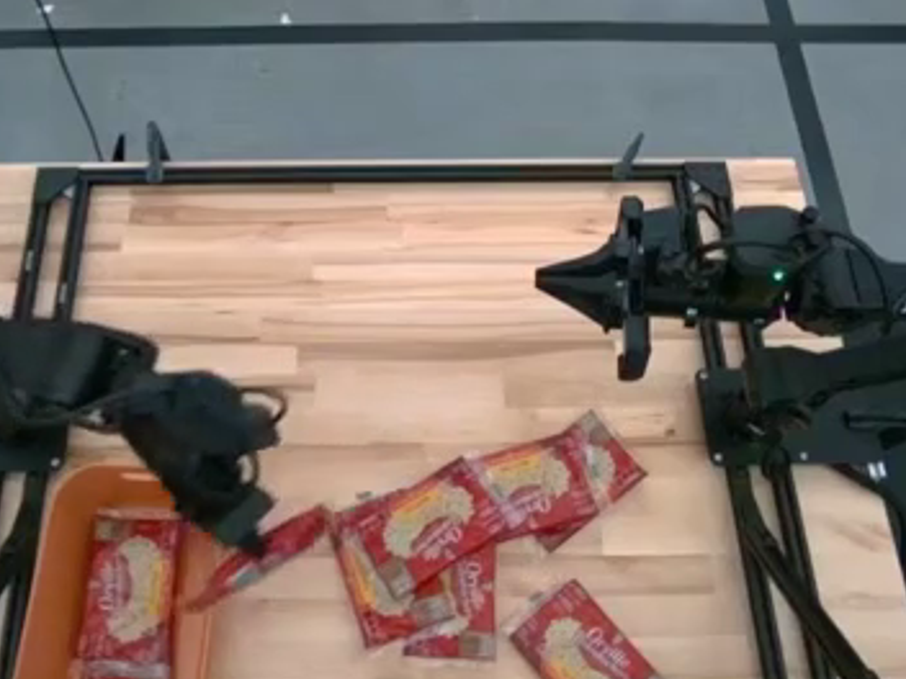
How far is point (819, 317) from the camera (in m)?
0.678
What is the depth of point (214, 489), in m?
0.707
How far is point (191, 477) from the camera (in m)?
0.697
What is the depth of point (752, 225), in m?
0.648
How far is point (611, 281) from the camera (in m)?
0.718
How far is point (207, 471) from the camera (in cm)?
70.4
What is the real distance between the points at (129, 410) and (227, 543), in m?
0.131
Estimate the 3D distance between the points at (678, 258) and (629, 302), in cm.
7.7
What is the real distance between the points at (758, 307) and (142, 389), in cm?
51.8
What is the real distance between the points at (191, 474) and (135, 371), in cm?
10.7
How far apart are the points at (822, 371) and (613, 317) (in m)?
0.319
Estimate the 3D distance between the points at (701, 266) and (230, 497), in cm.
44.9
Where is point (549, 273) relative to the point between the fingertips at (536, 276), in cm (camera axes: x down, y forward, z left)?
-0.2, 0.1, -1.2
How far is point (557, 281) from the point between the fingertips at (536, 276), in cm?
2.3
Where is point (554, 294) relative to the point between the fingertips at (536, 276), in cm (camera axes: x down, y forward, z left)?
1.7, -0.7, -1.5
